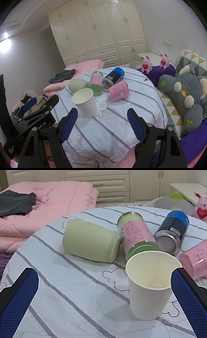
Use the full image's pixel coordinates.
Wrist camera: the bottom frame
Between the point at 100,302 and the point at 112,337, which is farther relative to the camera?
the point at 100,302

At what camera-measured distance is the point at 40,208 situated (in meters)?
1.026

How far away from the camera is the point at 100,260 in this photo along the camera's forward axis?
1.141 ft

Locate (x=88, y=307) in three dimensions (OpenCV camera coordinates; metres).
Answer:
(-0.024, 0.087, 0.270)

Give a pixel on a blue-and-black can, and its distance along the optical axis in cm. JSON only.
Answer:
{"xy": [171, 230], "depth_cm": 33.2}

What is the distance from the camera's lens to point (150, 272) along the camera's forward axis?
0.808 feet

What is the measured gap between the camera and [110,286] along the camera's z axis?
306mm

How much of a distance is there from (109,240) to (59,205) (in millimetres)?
848

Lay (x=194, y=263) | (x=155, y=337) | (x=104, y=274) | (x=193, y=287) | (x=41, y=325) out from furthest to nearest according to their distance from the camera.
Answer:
(x=104, y=274), (x=194, y=263), (x=41, y=325), (x=155, y=337), (x=193, y=287)

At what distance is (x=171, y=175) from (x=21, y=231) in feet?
6.189

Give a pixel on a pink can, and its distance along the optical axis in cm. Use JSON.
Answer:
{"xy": [201, 258], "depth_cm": 26.4}

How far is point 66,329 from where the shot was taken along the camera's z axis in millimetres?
234

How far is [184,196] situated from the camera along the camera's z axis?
53.74 inches

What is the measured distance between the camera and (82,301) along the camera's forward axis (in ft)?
0.914

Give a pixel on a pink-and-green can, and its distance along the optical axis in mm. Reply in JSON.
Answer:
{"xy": [136, 236], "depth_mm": 322}

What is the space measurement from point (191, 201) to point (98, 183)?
114.9 cm

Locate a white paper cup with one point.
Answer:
(149, 285)

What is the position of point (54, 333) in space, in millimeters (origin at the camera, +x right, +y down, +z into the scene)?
(-69, 119, 228)

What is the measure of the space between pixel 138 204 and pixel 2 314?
1.686m

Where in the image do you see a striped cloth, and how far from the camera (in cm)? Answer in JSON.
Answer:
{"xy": [79, 317], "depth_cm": 25.4}

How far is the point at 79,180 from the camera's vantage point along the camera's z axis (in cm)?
194.0

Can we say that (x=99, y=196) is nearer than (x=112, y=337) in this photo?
No

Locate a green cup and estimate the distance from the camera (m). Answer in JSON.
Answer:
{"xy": [91, 241], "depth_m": 0.333}
